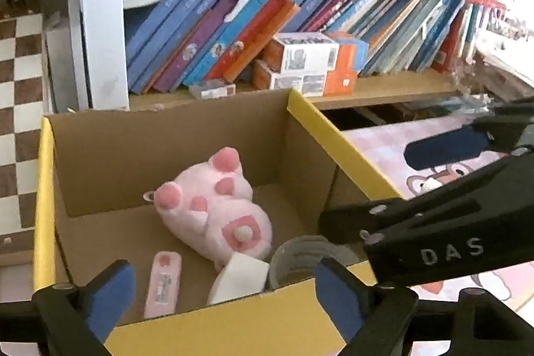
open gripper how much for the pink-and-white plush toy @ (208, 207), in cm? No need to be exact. Approximately 7 centimetres
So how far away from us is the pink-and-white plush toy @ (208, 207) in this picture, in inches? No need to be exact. Approximately 13 inches
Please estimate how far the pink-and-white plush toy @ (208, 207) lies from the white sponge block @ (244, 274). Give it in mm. Approximately 65 millimetres
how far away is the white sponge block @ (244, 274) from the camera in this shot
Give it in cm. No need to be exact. Approximately 29 centimetres
